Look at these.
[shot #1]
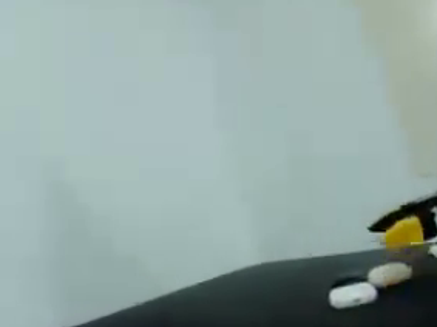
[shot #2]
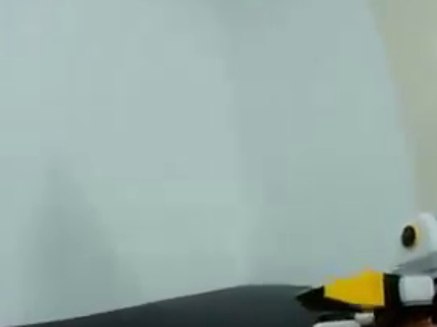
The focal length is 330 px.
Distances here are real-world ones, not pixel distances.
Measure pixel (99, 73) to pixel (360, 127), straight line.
25.2 in.
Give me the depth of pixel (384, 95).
28.8 in.
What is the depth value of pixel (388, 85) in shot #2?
28.7 in.
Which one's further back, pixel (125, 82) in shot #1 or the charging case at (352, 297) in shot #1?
Pixel (125, 82) in shot #1.
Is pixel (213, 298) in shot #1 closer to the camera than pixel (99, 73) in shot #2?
Yep.
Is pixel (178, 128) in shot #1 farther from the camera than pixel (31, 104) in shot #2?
Yep.
